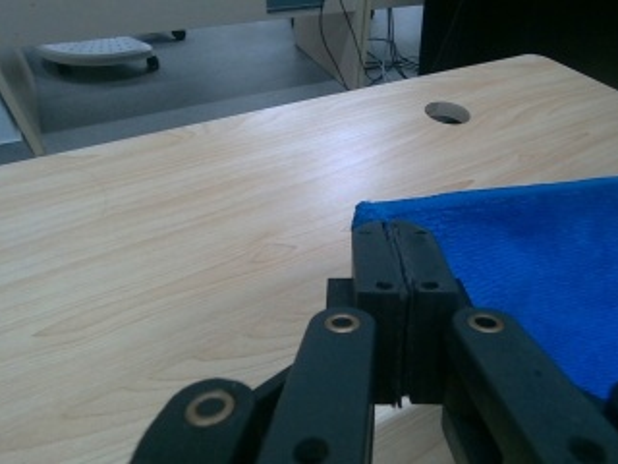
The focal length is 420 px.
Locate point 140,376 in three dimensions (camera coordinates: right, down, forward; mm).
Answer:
(-88, 75, 227)

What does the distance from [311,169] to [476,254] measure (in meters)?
0.22

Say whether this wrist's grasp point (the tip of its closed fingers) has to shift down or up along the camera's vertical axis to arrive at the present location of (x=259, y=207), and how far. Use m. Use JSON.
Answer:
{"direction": "up", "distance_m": 0.026}

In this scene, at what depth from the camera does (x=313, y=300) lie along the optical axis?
26.2 cm

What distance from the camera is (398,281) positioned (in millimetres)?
84

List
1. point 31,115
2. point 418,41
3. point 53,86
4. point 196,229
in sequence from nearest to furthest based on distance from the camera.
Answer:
point 196,229, point 31,115, point 53,86, point 418,41

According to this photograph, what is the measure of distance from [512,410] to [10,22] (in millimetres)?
1467

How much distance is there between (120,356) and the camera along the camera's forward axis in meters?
0.23

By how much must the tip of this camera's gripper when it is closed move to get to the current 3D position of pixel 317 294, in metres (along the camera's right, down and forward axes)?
(-0.014, 0.032, 0.153)

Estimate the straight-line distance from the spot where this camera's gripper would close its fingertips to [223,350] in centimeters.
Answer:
15.4

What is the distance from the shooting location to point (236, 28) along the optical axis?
7.139 ft

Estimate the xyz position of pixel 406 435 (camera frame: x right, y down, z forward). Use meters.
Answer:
(0.049, 0.101, 0.203)

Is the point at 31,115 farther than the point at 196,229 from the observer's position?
Yes

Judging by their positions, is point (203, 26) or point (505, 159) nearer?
point (505, 159)

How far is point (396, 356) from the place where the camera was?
3.24 inches

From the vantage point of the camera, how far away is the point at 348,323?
7.4 cm

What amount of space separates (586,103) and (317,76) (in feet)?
4.86

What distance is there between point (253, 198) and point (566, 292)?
0.23 meters

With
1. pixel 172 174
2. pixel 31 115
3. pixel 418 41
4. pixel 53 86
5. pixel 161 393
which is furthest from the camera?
pixel 418 41

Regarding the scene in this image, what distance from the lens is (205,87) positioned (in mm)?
1700

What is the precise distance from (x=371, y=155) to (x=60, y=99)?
1611mm

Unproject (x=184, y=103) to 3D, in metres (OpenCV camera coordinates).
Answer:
(-0.459, -0.478, 1.604)

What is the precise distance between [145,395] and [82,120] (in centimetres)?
153.1

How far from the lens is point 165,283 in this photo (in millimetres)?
271

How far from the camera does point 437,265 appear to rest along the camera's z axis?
8.8 cm

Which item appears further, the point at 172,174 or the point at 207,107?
the point at 207,107

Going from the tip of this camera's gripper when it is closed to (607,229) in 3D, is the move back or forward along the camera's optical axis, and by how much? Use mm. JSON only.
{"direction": "forward", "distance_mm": 71}
